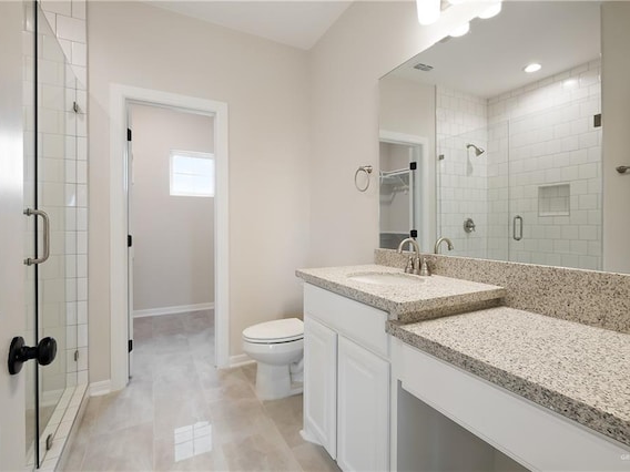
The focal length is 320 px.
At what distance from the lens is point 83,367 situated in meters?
2.17

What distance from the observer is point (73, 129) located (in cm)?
210

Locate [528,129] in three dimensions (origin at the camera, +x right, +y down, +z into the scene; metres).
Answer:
(0.83, -0.42, 1.20)

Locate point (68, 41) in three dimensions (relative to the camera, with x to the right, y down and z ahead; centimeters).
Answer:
(-156, -123, 211)

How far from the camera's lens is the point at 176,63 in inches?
95.8

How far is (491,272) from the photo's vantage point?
51.6 inches

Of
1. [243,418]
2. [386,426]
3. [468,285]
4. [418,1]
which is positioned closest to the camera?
[386,426]

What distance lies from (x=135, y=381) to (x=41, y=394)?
0.85 metres

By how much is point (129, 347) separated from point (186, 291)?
1.87 metres

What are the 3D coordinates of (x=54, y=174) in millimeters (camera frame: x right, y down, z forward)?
(-1456, -346, 1870)

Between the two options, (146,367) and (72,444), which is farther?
(146,367)

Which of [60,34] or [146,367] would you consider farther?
[146,367]

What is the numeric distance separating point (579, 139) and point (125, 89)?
8.57ft

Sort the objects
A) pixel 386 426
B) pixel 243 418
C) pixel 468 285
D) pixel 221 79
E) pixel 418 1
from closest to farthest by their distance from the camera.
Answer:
1. pixel 386 426
2. pixel 468 285
3. pixel 418 1
4. pixel 243 418
5. pixel 221 79

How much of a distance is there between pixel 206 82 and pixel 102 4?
75 cm

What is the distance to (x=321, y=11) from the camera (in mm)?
2336

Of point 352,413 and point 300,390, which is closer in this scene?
point 352,413

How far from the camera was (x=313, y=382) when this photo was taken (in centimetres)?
157

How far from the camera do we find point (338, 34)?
2.41 metres

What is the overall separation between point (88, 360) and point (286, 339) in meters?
1.34

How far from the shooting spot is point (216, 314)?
2.57 metres

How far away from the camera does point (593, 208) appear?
101 cm

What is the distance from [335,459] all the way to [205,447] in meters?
0.71
